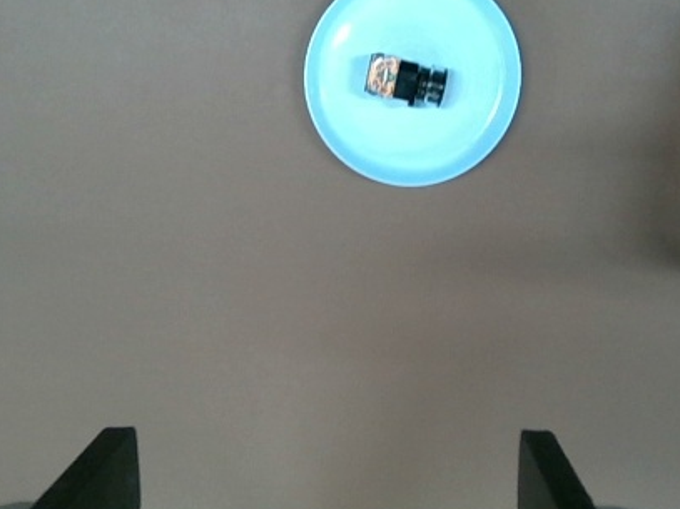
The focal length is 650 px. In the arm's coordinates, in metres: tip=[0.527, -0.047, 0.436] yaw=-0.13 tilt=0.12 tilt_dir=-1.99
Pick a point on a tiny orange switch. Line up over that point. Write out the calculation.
Tiny orange switch: pixel (406, 77)
Going straight down, the gripper lands at: (375, 189)
Gap right in the picture ~ 0.029 m
Gap up in the picture ~ 0.101 m
Picture right, in the arm's axes = (cos(yaw), sin(yaw)) = (cos(-0.13), sin(-0.13)) = (0.992, -0.130)
Picture up, in the arm's axes = (-sin(yaw), cos(yaw)) = (0.130, 0.992)
Move = gap right * picture right + gap up * picture up = 0.029 * (0.992, -0.130) + 0.101 * (0.130, 0.992) = (0.042, 0.096) m
Target = tip + move = (0.527, -0.047) + (0.042, 0.096) = (0.569, 0.049) m
Distance to move = sqrt(0.042**2 + 0.096**2) = 0.105 m
Already lined up (within 0.02 m)? 0.105 >= 0.02, so no
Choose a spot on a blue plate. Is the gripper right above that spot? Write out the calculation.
Blue plate: pixel (473, 132)
Going straight down, the gripper lands at: (375, 189)
Gap right in the picture ~ 0.088 m
Gap up in the picture ~ 0.052 m
Picture right, in the arm's axes = (cos(yaw), sin(yaw)) = (cos(-0.13), sin(-0.13)) = (0.992, -0.130)
Picture up, in the arm's axes = (-sin(yaw), cos(yaw)) = (0.130, 0.992)
Move = gap right * picture right + gap up * picture up = 0.088 * (0.992, -0.130) + 0.052 * (0.130, 0.992) = (0.094, 0.040) m
Target = tip + move = (0.527, -0.047) + (0.094, 0.040) = (0.621, -0.007) m
Distance to move = sqrt(0.094**2 + 0.040**2) = 0.102 m
Lined up (within 0.02 m)? 0.102 >= 0.02, so no
